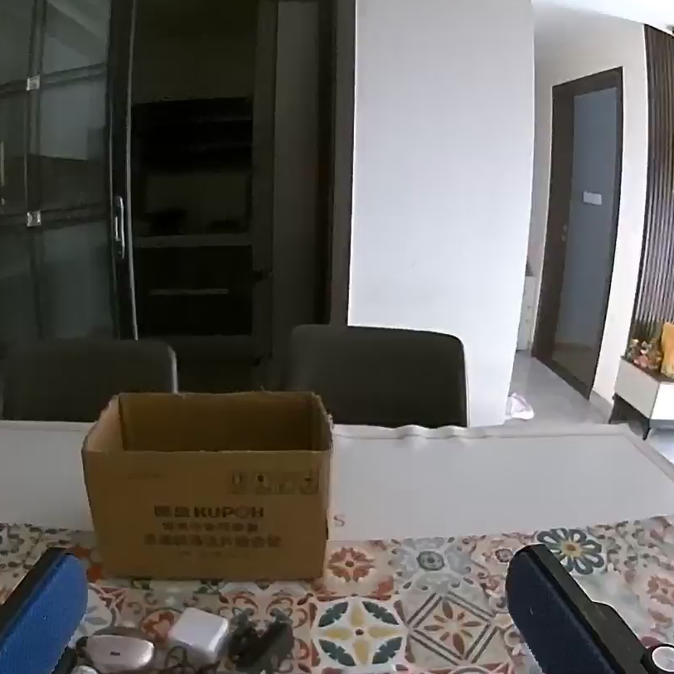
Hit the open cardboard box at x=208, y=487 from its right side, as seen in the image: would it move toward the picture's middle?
No

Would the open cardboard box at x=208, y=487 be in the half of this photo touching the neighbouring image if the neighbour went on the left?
Yes

